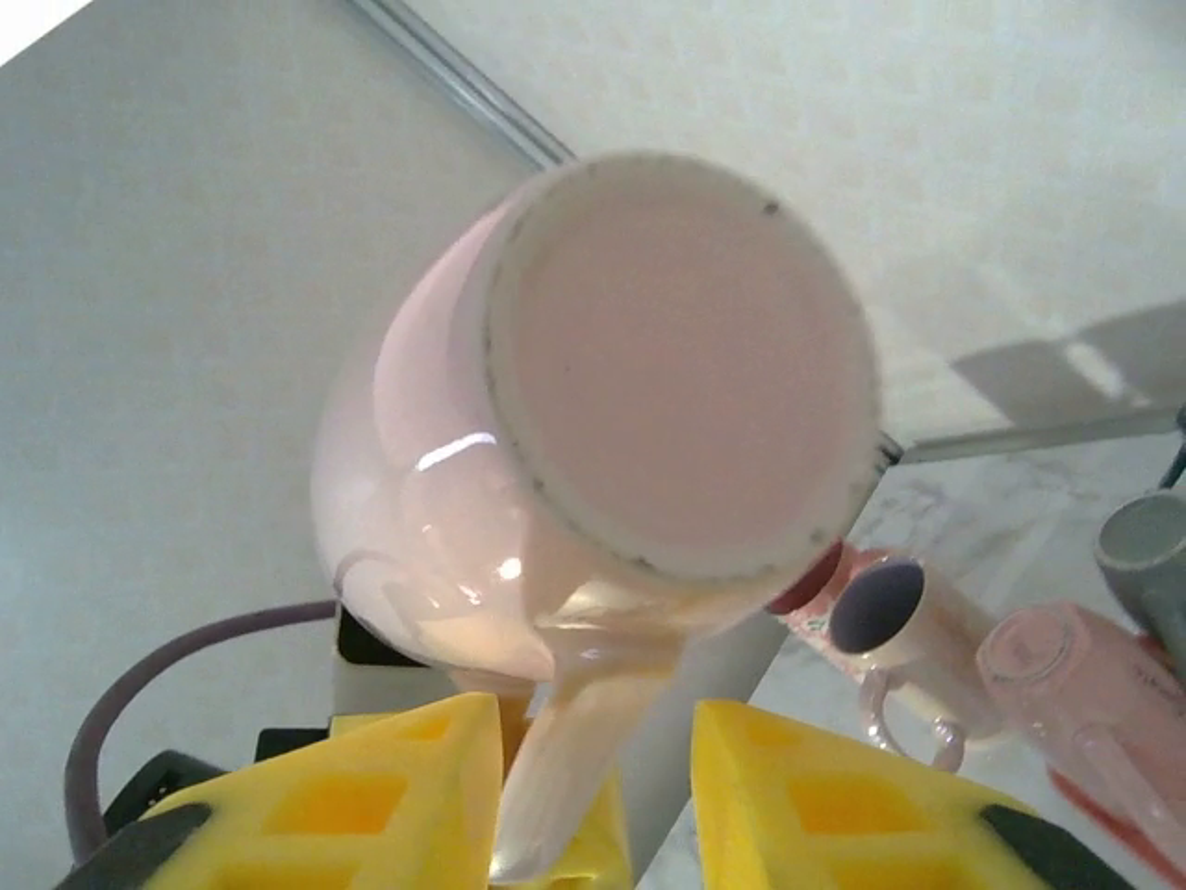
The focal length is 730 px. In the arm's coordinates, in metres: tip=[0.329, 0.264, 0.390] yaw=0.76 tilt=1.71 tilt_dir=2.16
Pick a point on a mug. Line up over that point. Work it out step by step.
Mug: at (912, 631)
Where the gripper would land: (597, 732)
Error right in the image: about 0.016 m
Error up in the image: about 0.343 m
Image right, in the arm's axes = (cos(yaw), sin(yaw)) = (cos(0.76), sin(0.76)) = (0.725, 0.689)
Image up, in the arm's axes = (-sin(yaw), cos(yaw)) = (-0.689, 0.725)
Move = error right * image right + error up * image up = 0.016 * (0.725, 0.689) + 0.343 * (-0.689, 0.725) = (-0.225, 0.260) m
New position = tip + move = (0.329, 0.264) + (-0.225, 0.260) = (0.104, 0.524) m
Length of the move = sqrt((-0.225)^2 + 0.260^2) = 0.344 m
Already lined up (within 0.02 m)? 0.344 >= 0.02, so no
